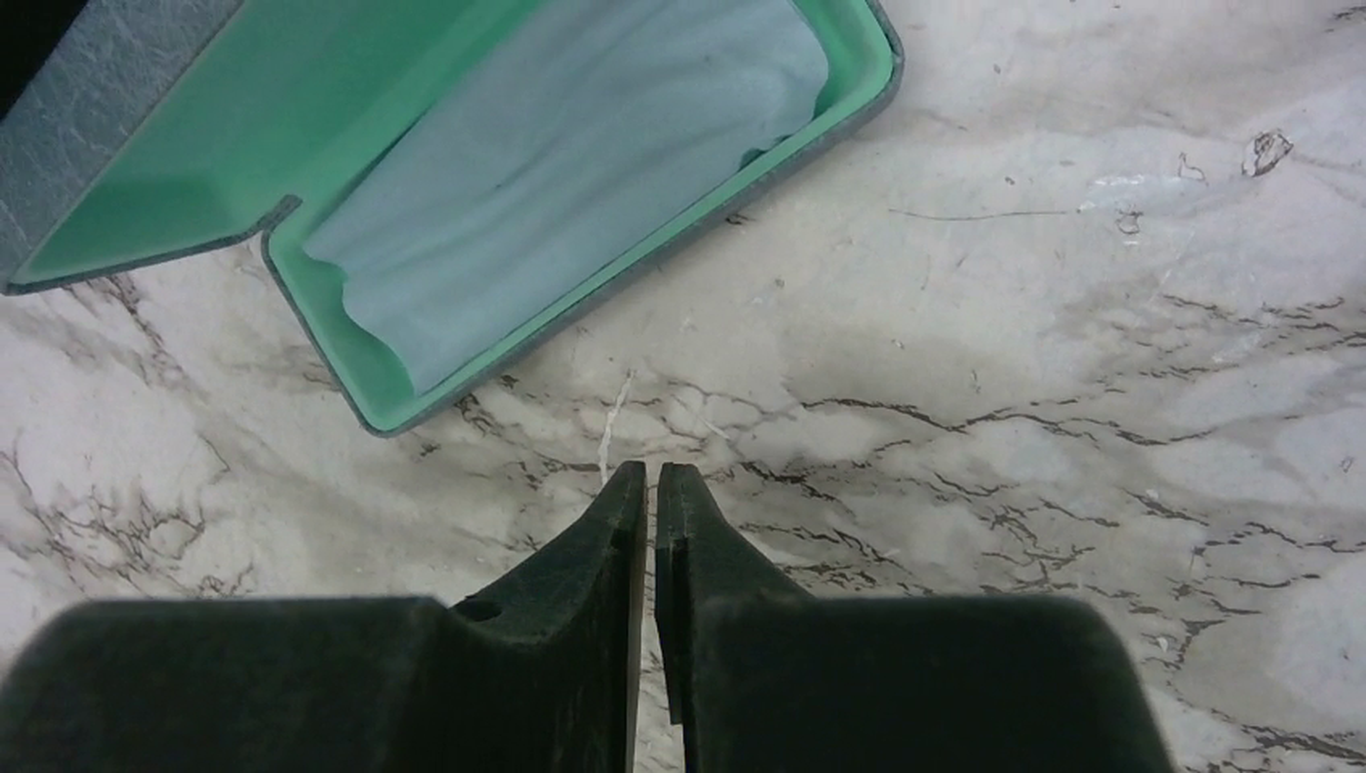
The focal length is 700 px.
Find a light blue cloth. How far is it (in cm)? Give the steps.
Pixel: (614, 111)
Opposite edges: (494, 50), (632, 245)
Span in pixels = √((632 - 494)² + (245 - 50)²) = 239 px
True span ≈ 5.5 cm
Depth = focal length · true span / span in pixels = 700 · 5.5 / 239 = 16.1 cm
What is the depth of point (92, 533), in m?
0.263
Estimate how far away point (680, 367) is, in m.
0.177
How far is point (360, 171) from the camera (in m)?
0.176
